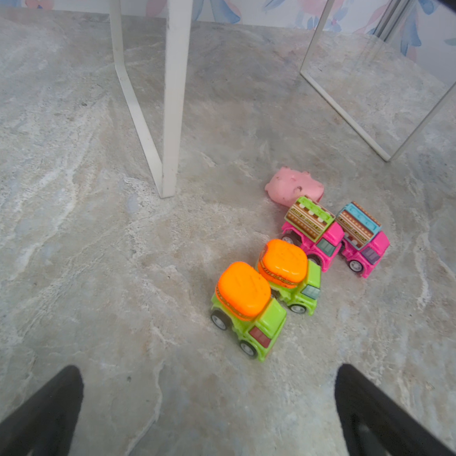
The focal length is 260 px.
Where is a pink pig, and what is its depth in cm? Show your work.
Pixel: (291, 184)
Endpoints: (269, 182), (322, 194)
Size in pixels = √((322 - 269)² + (194 - 182)²) = 54 px
True size ≈ 4.6 cm
Depth = focal length · true size / size in pixels = 260 · 4.6 / 54 = 22.1 cm
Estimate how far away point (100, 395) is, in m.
0.138
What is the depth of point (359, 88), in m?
0.440
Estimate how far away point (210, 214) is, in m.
0.222
